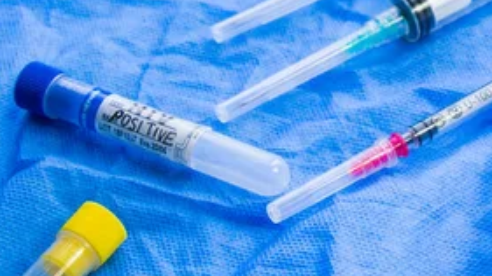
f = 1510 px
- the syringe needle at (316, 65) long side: 6.6 cm.
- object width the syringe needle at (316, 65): 0.6 cm.
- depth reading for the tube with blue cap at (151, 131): 44.8 cm.
